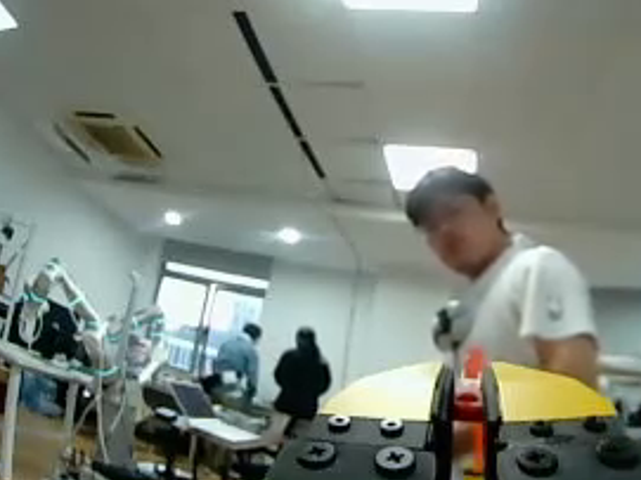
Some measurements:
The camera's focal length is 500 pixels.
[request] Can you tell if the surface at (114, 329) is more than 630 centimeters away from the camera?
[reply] no
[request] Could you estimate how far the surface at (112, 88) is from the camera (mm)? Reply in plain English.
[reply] The surface at (112, 88) lies at roughly 3242 millimeters from the camera.
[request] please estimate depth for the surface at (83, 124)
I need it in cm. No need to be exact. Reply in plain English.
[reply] From where the picture was taken, the surface at (83, 124) is about 387 centimeters away.
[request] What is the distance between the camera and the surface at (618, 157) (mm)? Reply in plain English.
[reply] The distance between the lens and the surface at (618, 157) is 2678 millimeters.
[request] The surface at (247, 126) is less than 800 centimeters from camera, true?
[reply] yes
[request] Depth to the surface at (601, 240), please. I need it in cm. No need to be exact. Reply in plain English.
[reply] From the viewpoint of this photo, the surface at (601, 240) is 361 centimeters away.
